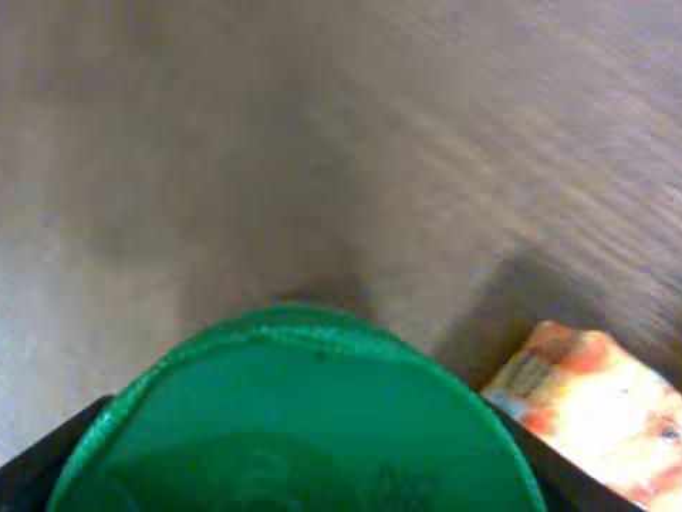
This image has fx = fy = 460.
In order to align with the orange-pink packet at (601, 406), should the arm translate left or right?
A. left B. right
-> B.
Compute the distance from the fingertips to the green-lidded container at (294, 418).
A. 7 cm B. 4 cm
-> B.
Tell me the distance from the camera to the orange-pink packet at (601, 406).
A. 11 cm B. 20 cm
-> A.
